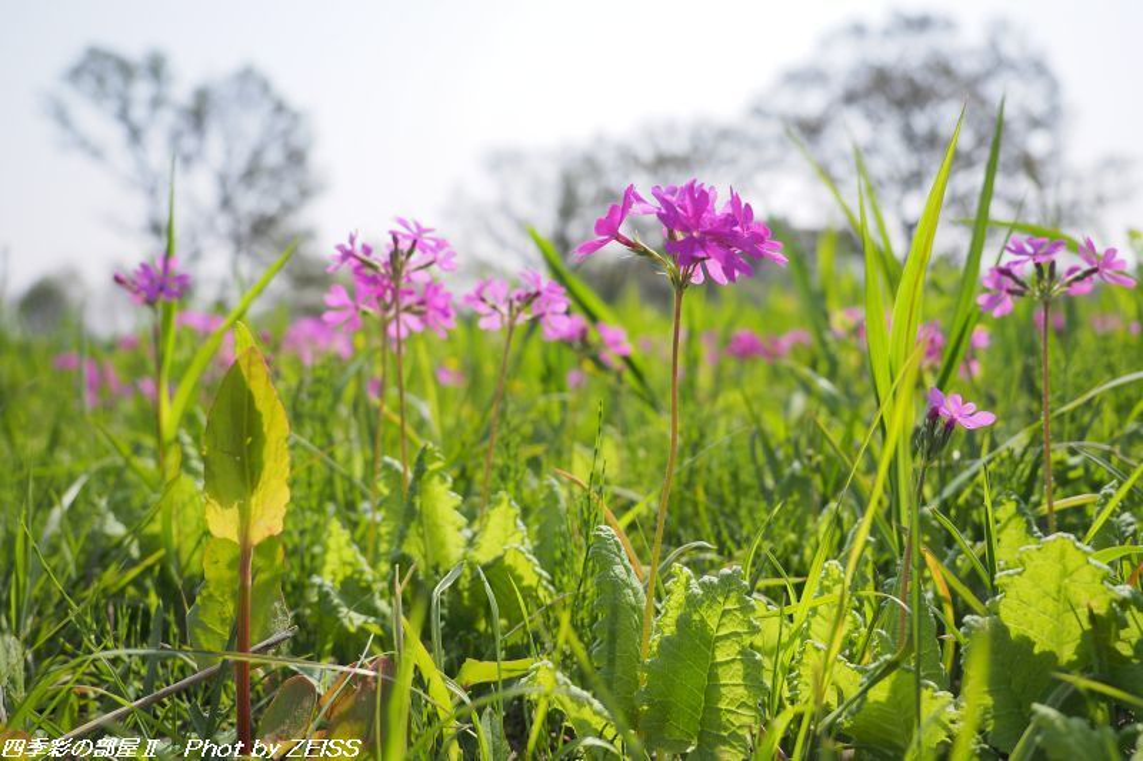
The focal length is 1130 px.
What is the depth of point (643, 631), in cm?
37.7
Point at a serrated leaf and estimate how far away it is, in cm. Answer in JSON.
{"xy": [1037, 628], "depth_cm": 35.0}
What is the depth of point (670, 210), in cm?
36.4
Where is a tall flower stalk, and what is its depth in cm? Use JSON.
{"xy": [683, 266], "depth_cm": 36.7}
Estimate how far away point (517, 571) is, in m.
0.44
